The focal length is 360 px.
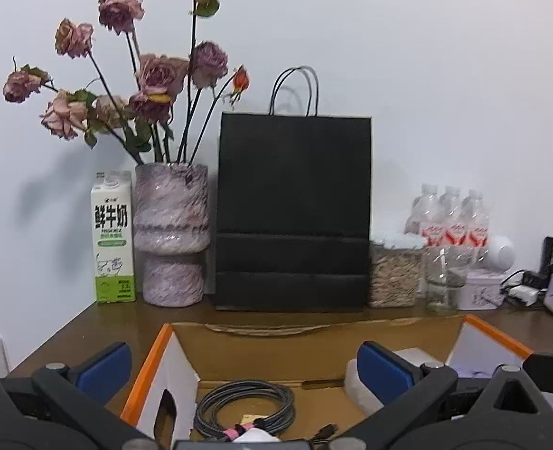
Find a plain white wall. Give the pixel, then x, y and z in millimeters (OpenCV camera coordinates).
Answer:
(437,57), at (366, -380, 675)

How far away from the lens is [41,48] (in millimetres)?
611

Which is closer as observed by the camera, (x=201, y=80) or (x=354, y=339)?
(x=354, y=339)

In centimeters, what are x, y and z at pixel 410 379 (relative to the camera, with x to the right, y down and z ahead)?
(4.4, 4.8, 10.0)

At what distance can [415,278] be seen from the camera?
60.5 cm

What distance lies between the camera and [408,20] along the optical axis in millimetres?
662

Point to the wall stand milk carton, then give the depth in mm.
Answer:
(112, 237), 570 mm

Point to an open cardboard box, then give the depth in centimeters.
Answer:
(186, 366), 31.1 centimeters

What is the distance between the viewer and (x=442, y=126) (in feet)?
2.269

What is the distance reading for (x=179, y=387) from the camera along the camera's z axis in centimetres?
26.9

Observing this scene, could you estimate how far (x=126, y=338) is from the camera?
0.441 m

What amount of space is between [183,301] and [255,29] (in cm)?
54.8

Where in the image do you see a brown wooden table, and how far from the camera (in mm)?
[134,318], 514 mm

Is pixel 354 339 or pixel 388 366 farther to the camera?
pixel 354 339

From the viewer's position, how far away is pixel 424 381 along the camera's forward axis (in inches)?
3.41

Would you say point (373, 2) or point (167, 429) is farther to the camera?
point (373, 2)

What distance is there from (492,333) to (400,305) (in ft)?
0.993

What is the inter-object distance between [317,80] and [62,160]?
0.553 m

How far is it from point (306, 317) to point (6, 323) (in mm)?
728

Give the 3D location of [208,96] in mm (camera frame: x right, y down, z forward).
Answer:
(-126, -249, 646)

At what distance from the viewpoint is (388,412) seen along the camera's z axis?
0.234 feet
